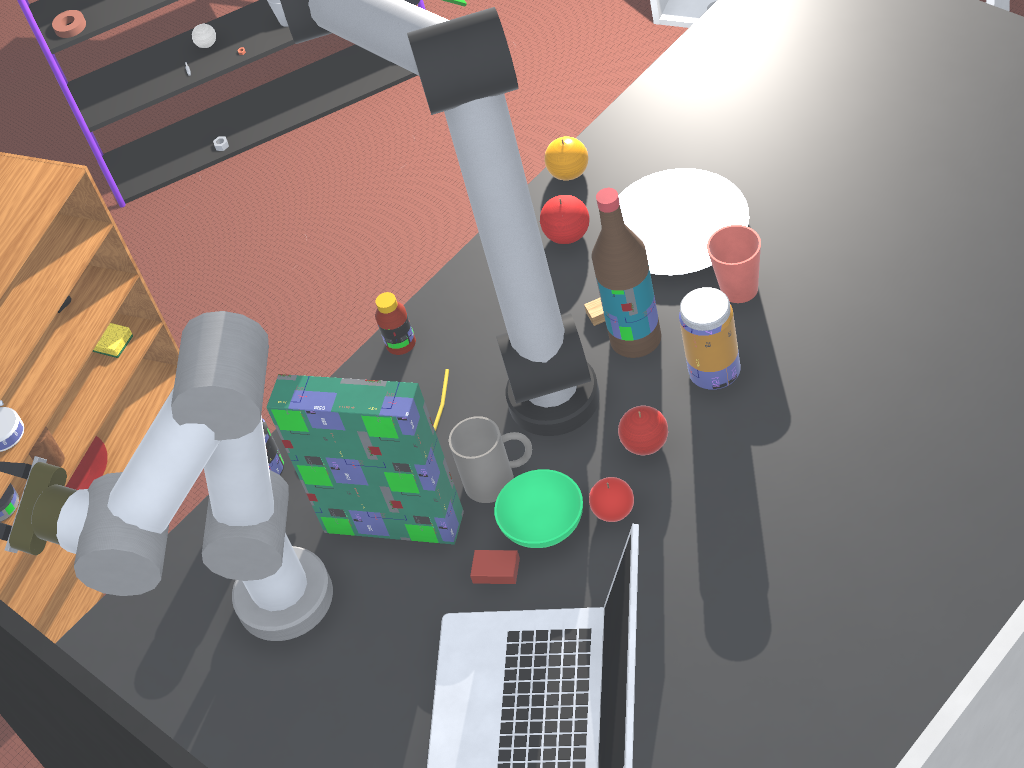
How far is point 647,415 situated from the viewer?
255.2cm

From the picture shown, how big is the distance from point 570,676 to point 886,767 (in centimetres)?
41.1

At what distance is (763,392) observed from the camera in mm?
2620

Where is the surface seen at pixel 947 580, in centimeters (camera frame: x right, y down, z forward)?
(55.9, 25.2, 238.1)

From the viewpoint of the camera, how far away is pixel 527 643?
242.0 centimetres

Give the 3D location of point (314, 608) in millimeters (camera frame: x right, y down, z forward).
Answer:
(-265, 301, 2491)

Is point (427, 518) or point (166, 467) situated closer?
point (166, 467)

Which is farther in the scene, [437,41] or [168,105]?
[168,105]

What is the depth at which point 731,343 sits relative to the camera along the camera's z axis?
2575mm

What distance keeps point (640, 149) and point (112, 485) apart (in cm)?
112.2

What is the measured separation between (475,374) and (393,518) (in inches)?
11.92

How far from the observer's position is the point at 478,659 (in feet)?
7.94

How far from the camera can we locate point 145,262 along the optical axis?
4.35 meters

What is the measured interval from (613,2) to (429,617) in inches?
98.74

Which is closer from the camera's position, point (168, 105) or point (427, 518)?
point (427, 518)

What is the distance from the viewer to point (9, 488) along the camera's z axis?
3548mm

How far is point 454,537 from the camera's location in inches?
100.39
